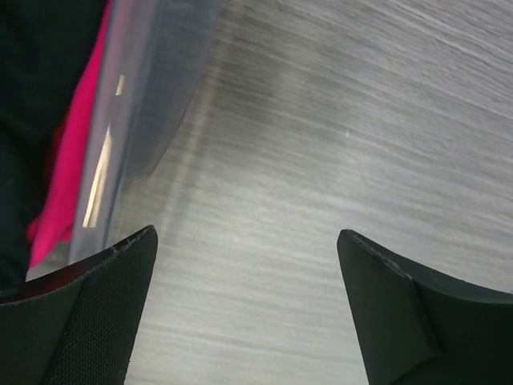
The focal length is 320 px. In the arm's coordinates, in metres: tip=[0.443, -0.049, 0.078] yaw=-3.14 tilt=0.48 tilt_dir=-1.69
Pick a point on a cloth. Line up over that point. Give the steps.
Cloth: pixel (52, 228)
Going straight down, the gripper lands at: (244, 186)
Gap right in the image ≈ -0.096 m
Gap up in the image ≈ 0.000 m
Image right, in the arm's axes = (cos(yaw), sin(yaw)) = (cos(-3.14), sin(-3.14)) = (-1.000, -0.002)
Image up, in the arm's axes = (-sin(yaw), cos(yaw)) = (0.002, -1.000)
Move = gap right × image right + gap up × image up = -0.096 × (-1.000, -0.002) + 0.000 × (0.002, -1.000) = (0.096, 0.000) m
Goal = tip + move = (0.443, -0.049) + (0.096, 0.000) = (0.539, -0.049) m
Distance to move = √(0.096² + 0.000²) = 0.096 m
Already lined up (within 0.02 m)? 0.096 ≥ 0.02, so no
